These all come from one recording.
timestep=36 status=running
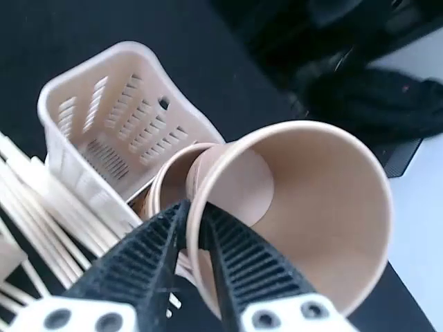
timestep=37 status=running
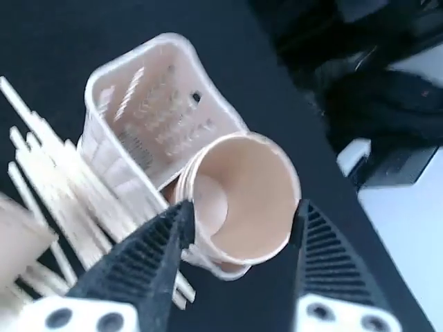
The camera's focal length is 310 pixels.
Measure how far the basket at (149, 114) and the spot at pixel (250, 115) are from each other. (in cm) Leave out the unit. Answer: 14.4
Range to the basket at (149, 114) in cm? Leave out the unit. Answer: 31.9
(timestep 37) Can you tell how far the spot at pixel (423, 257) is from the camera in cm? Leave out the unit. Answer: 71.4
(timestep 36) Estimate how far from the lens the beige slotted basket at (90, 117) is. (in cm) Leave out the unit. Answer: 28.3
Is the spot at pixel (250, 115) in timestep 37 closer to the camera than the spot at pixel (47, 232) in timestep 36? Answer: No.
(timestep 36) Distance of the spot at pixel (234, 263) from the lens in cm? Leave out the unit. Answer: 9.6
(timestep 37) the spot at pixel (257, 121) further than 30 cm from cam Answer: Yes.
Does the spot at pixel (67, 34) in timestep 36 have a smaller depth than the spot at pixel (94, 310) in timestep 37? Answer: No.
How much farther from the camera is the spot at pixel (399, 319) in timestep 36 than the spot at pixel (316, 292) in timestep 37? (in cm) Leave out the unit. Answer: 38.0
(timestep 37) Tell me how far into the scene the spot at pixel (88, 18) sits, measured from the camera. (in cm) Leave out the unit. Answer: 33.7
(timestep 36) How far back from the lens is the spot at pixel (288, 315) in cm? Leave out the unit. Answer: 7.5
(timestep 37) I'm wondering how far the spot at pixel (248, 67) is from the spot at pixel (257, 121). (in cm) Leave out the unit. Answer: 7.6
